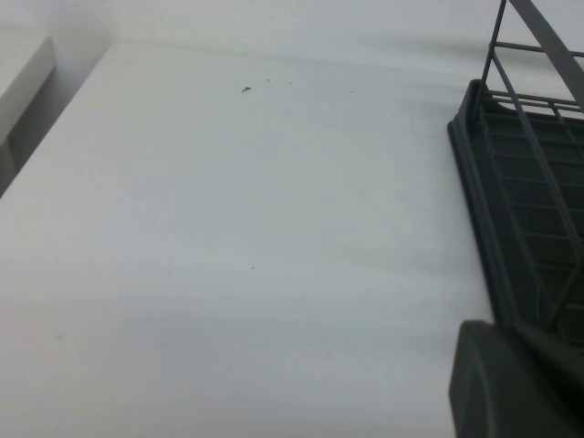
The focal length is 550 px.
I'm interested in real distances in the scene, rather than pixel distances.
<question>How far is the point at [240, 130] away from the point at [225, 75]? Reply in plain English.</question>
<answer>The direct distance between the point at [240, 130] and the point at [225, 75] works out to 3.8 inches.</answer>
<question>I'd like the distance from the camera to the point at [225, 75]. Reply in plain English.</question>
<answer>From where the picture was taken, the point at [225, 75] is about 20.7 inches away.</answer>
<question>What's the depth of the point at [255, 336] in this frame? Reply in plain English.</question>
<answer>The point at [255, 336] appears at a camera distance of 11.9 inches.</answer>
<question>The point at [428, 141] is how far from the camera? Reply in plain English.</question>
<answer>By my estimate, the point at [428, 141] is 18.1 inches from the camera.</answer>
